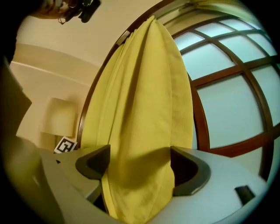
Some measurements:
Question: Is it the case that the point at (96, 64) lies farther from the camera than the point at (92, 85)?
Answer: yes

Question: How far is the point at (96, 64) located from the point at (92, 85) in millimetres? Tell me briefly.
Answer: Straight line: 1226 mm.

